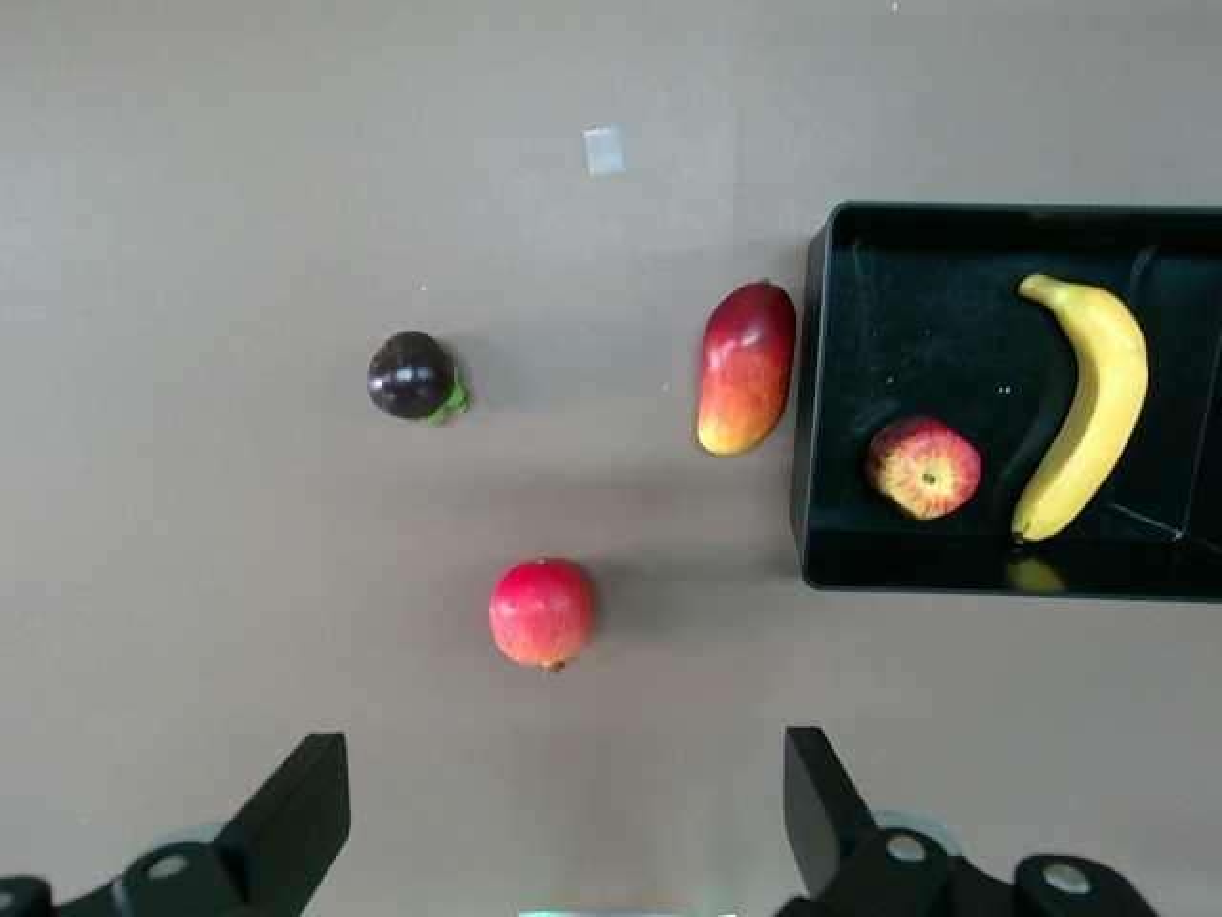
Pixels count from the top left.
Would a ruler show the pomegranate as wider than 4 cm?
Yes.
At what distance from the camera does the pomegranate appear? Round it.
Approximately 52 cm.
